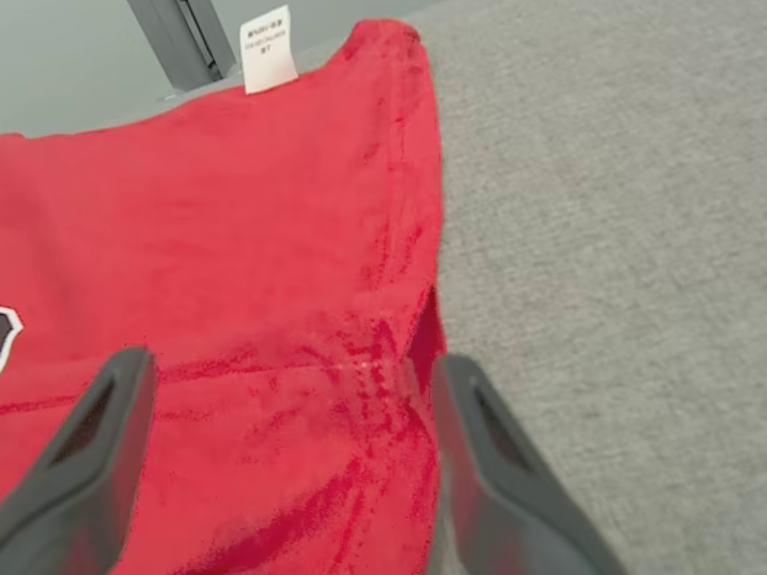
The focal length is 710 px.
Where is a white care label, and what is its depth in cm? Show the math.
Position in the image: (269, 67)
Edge pixels: (263, 14), (271, 87)
Span in pixels = sqrt((271 - 263)^2 + (87 - 14)^2) = 73 px
True span: about 3.1 cm
Depth = focal length * true span / span in pixels = 710 * 3.1 / 73 = 30.2 cm
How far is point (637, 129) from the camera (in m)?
0.205
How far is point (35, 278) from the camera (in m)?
0.245
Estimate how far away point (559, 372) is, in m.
0.158
